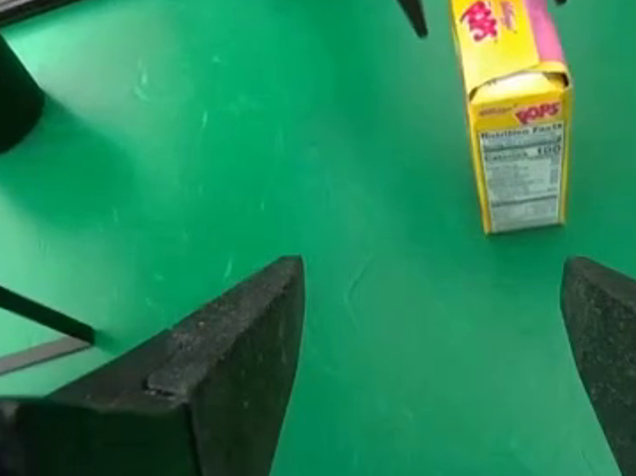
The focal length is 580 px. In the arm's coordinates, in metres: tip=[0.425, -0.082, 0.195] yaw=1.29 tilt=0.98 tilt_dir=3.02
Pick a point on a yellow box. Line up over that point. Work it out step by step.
Yellow box: at (516, 75)
Going straight down, the gripper lands at: (502, 458)
Gap right in the image ≈ 0.027 m
Gap up in the image ≈ 0.115 m
Image right, in the arm's axes = (cos(yaw), sin(yaw)) = (cos(1.29), sin(1.29)) = (0.277, 0.961)
Image up, in the arm's axes = (-sin(yaw), cos(yaw)) = (-0.961, 0.277)
Move = gap right × image right + gap up × image up = 0.027 × (0.277, 0.961) + 0.115 × (-0.961, 0.277) = (-0.103, 0.058) m
New position = tip + move = (0.425, -0.082) + (-0.103, 0.058) = (0.322, -0.024) m
Distance to move = √((-0.103)² + 0.058²) = 0.118 m
Already lined up (within 0.02 m)? 0.118 ≥ 0.02, so no
